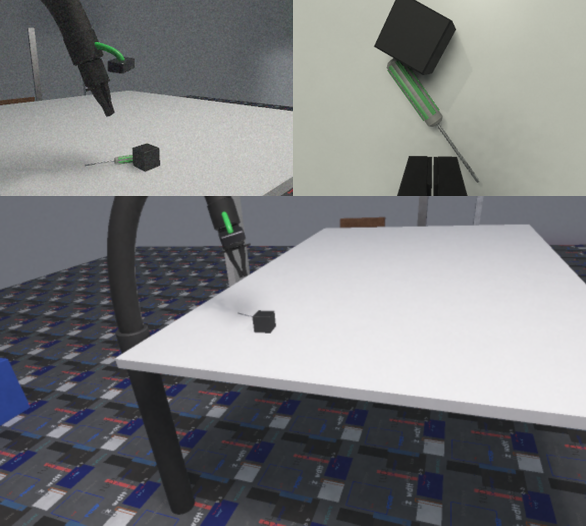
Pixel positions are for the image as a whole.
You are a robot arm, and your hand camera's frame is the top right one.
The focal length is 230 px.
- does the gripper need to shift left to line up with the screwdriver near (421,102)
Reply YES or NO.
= YES
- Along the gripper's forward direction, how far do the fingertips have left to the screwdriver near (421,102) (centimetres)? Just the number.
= 12.1
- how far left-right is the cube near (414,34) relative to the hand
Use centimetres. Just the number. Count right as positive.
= -1.6
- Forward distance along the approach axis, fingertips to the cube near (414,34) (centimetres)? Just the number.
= 10.7
